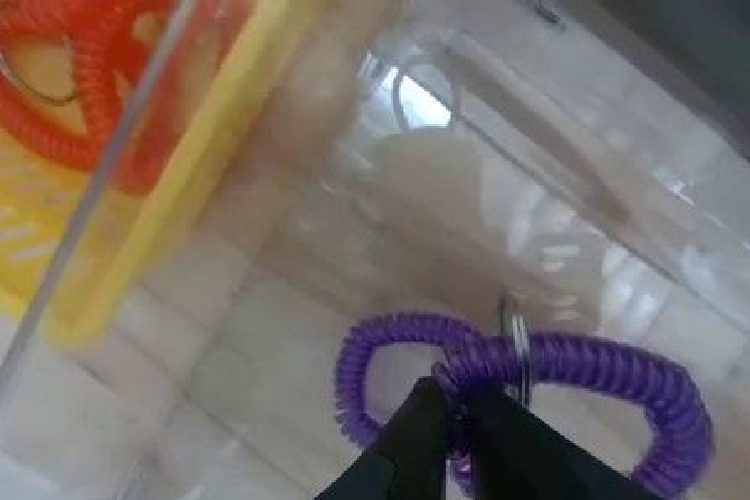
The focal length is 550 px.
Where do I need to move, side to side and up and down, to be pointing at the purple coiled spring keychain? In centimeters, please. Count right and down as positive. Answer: (2.4, -0.7)
